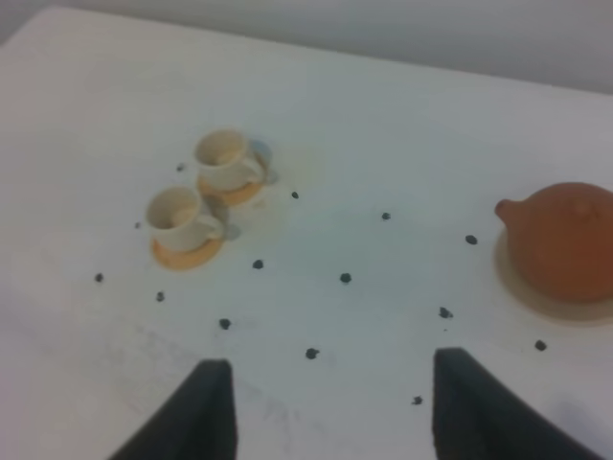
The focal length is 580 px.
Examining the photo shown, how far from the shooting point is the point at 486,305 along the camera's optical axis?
0.454m

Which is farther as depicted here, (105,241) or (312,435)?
(105,241)

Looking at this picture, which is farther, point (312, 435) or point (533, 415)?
point (312, 435)

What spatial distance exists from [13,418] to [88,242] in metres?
0.174

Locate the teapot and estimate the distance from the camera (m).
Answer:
[570, 240], 0.394 m

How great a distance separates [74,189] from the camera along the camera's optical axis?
2.074 feet

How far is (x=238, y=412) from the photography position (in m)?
0.448

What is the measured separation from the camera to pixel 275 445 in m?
0.427

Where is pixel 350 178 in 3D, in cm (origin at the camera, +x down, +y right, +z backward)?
(-5.0, 3.9, -55.6)

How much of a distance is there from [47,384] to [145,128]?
29.8 cm

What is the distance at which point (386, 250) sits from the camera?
0.501 metres

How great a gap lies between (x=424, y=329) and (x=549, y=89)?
27.7 cm

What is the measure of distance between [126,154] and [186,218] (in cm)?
13.7

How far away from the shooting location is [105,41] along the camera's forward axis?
78.4cm

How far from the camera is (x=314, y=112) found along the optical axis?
2.027 ft

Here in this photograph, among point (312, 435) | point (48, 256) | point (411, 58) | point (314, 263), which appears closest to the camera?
point (312, 435)

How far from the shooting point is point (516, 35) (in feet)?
1.911

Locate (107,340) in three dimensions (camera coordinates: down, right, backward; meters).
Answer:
(0.096, -0.175, -0.512)
